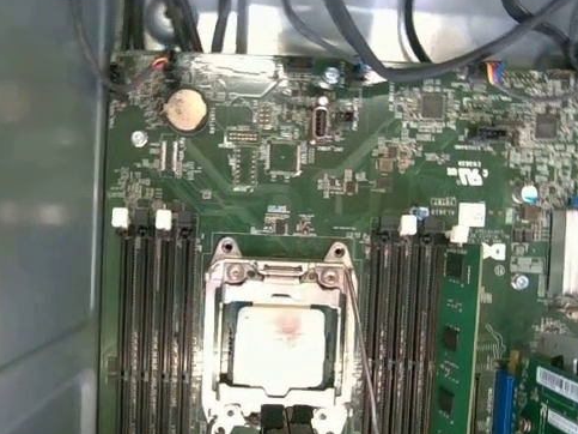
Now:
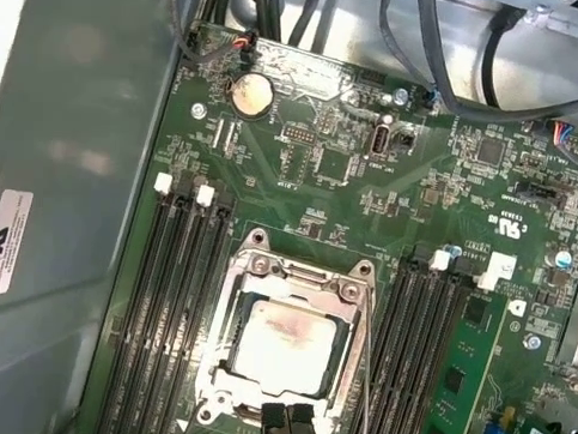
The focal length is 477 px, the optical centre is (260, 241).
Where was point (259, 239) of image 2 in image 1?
[228, 248]
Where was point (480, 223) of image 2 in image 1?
[440, 179]
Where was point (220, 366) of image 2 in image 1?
[222, 380]
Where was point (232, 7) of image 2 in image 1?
[149, 29]
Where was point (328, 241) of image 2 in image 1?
[296, 233]
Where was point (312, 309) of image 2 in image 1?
[297, 304]
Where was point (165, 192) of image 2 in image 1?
[125, 226]
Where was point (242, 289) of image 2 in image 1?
[224, 301]
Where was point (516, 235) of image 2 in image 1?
[478, 182]
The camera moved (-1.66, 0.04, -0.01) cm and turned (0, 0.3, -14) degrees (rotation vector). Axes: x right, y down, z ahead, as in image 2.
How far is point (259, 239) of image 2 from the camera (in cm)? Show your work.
In image 1: (228, 248)
Lens distortion: small
With the camera's turn undone = (228, 248) rotated by (0, -0.3, 14) degrees = (225, 240)
Parallax in x = 225 - 259 = -34 px
Pixels from centre = 225 - 260 = -35 px
Depth = (focal length * move right - pixels from centre * move ahead) / parallax = (477 * (-1.66) - (-35) * (-0.01)) / (-34) = (-791.82 - 0.35) / (-34) = -792.17 / (-34) = 23.3 cm
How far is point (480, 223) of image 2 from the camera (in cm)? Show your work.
In image 1: (440, 179)
Lens distortion: small
With the camera's turn undone = (440, 179) rotated by (0, -0.3, 14) degrees = (447, 224)
Parallax in x = 447 - 480 = -33 px
Pixels from centre = 447 - 260 = 187 px
Depth = (focal length * move right - pixels from centre * move ahead) / parallax = (477 * (-1.66) - 187 * (-0.01)) / (-33) = (-791.82 - (-1.87)) / (-33) = -789.95 / (-33) = 23.9 cm
